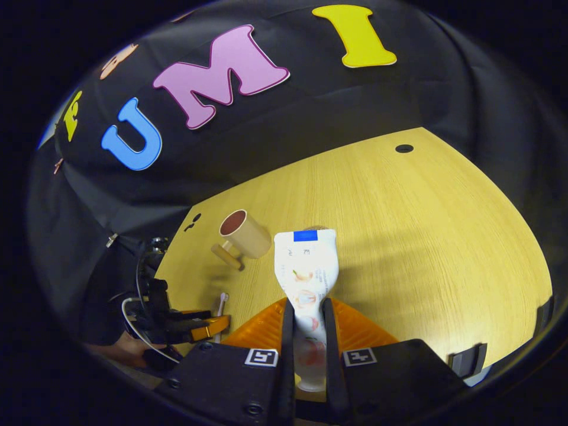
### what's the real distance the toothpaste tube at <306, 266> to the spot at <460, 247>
10.4 in

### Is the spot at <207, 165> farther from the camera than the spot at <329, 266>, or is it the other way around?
the spot at <207, 165>

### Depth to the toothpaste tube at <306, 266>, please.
4.7 in

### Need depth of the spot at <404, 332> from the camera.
6.4 in

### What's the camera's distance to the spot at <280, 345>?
2.9 in

